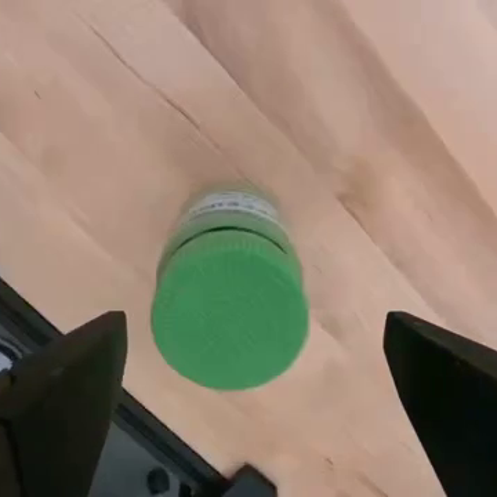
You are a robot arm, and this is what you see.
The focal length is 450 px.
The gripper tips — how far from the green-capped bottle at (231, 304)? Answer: Looks like 1.4 centimeters.
